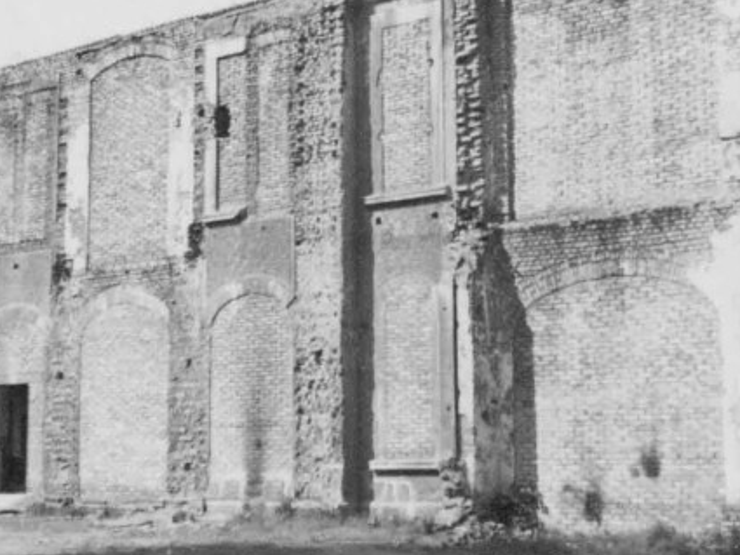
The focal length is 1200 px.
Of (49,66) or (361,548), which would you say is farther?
(49,66)

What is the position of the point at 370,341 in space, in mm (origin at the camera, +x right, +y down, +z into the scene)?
(2, 893, 16699)

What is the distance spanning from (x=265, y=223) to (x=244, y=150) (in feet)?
4.11

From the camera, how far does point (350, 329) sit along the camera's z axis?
1672cm

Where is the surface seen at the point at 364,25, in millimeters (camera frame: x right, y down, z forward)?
(-73, -3620, 17241)

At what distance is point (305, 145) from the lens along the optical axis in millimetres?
17478

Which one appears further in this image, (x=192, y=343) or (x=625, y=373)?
(x=192, y=343)

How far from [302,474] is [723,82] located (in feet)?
25.4

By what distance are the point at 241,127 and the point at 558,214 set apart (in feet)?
18.4

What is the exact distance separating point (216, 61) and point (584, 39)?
6.26 metres

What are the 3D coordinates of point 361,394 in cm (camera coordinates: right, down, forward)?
(-12, 161, 1664)

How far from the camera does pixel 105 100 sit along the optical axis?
20.3 m

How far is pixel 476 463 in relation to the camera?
15.0 m

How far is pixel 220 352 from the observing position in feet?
59.7

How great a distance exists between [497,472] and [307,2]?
744cm

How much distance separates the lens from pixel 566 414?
14.8 m

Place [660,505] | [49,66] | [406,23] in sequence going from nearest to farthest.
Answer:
[660,505]
[406,23]
[49,66]

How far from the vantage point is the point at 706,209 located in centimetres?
1381

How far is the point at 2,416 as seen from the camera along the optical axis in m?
21.3

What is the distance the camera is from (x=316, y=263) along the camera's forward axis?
56.1ft

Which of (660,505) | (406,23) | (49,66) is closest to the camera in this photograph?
(660,505)

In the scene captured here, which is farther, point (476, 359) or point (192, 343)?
point (192, 343)

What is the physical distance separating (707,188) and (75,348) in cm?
1103
